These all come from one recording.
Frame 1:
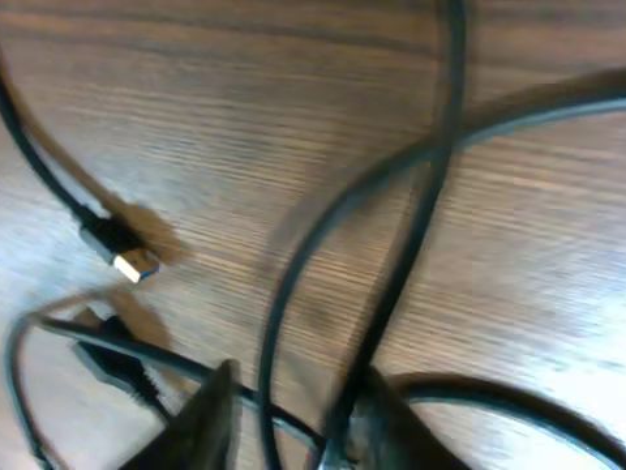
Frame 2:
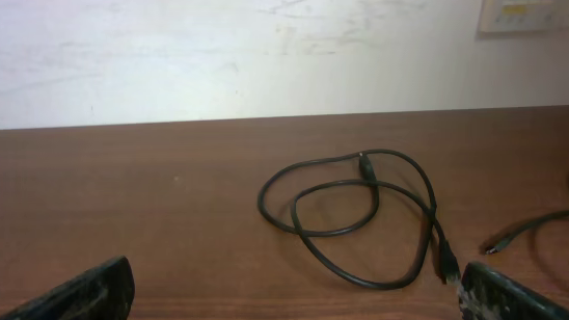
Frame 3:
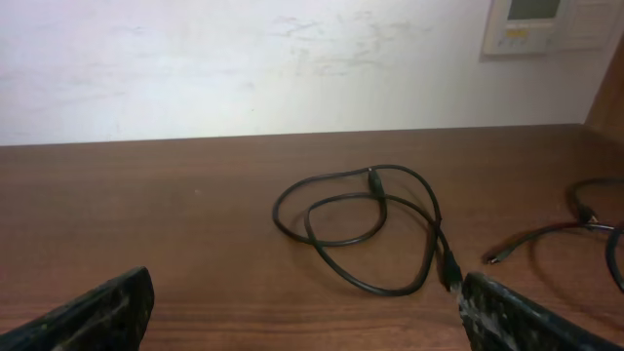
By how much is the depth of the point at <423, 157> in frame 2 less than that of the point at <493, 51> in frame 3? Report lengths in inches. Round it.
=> 3 in.
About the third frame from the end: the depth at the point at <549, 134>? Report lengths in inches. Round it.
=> 4 in.
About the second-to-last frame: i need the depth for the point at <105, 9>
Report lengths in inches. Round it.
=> 21 in.
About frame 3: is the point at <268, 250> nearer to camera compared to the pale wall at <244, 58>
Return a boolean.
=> True
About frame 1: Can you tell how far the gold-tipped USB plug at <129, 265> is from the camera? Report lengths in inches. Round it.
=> 6 in.
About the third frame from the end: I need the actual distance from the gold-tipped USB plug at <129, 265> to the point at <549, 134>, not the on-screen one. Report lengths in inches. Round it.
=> 6 in.
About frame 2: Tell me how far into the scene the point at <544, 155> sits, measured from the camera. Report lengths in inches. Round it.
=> 18 in.
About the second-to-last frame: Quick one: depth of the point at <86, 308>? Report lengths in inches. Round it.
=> 3 in.
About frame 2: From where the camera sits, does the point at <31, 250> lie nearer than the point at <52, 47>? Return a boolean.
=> True
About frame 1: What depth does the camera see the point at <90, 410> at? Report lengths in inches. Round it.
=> 9 in.
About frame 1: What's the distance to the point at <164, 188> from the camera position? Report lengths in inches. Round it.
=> 6 in.
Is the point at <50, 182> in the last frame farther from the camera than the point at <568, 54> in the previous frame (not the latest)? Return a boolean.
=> False
